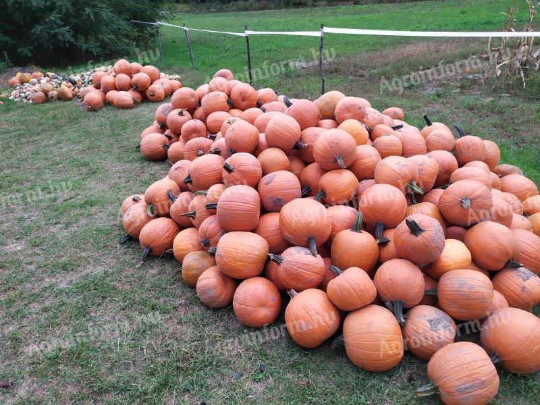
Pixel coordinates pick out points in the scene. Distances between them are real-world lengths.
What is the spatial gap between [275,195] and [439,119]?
15.4 ft

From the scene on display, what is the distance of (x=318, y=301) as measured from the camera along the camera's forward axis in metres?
2.53

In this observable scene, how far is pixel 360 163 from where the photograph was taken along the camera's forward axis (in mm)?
3400

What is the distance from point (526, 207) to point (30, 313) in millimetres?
4508

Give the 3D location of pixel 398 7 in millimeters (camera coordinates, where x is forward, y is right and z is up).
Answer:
(22891, 8024, 12151)

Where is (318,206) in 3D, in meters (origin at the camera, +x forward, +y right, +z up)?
(2.89, 0.38, -0.03)

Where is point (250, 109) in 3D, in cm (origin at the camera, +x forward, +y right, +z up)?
(466, -24, 119)

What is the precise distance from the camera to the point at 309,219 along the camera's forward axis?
9.10 ft

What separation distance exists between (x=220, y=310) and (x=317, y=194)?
1272 mm

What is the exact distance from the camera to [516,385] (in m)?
2.25

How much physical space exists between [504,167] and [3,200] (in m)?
6.16

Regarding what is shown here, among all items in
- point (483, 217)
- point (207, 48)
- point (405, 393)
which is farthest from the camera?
point (207, 48)

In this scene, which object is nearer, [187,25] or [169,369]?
[169,369]

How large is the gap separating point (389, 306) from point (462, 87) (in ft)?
24.6

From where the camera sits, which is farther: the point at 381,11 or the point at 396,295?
the point at 381,11

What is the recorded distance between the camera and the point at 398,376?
234 cm

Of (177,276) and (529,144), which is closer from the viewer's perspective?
(177,276)

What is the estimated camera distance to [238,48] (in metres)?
15.7

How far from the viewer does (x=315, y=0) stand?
1337 inches

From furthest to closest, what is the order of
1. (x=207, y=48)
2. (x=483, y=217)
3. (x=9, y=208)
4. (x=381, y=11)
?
(x=381, y=11), (x=207, y=48), (x=9, y=208), (x=483, y=217)

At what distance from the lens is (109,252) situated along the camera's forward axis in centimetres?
372

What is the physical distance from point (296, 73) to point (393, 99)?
3.42 metres

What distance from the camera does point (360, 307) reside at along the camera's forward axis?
247 cm
